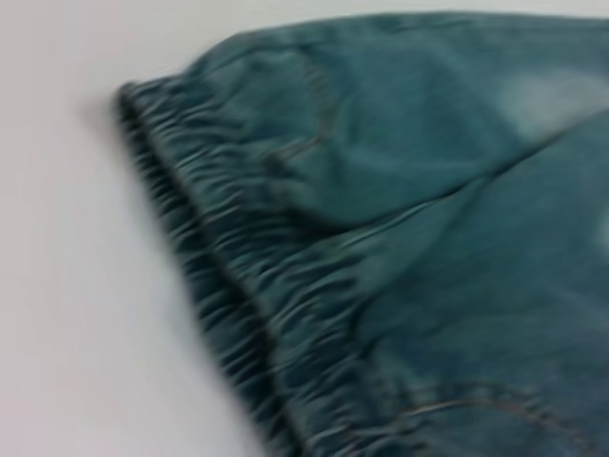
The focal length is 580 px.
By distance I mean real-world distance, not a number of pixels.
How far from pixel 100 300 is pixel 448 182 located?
0.183 m

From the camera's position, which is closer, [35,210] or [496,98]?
[35,210]

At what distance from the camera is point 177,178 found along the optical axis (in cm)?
24.4

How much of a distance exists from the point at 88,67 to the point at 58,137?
4.3 cm

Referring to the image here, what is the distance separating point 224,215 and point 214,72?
82mm

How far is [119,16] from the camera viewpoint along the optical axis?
287mm

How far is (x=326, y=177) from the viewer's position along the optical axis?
27.2 cm

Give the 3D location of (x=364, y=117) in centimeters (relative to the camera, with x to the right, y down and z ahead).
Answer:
(3.5, -6.0, 30.7)

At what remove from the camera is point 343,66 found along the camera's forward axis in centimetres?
32.3

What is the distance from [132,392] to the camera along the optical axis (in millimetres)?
197

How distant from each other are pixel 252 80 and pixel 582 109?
0.771 feet

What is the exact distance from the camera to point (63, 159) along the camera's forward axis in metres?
0.236

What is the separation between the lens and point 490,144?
0.333m

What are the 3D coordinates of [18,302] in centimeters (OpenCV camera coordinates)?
(-9.5, 2.4, 20.0)

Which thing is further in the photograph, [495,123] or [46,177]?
[495,123]

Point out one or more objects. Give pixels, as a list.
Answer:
- elastic waistband (238, 275)

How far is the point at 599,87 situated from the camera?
1.363 ft

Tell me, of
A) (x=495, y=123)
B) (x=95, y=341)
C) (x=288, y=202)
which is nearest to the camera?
(x=95, y=341)
